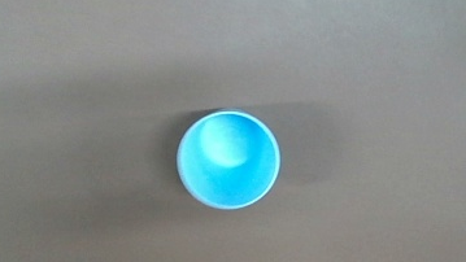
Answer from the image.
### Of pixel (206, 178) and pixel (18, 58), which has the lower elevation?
Pixel (18, 58)

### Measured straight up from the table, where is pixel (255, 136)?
16 mm

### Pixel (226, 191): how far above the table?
34 mm

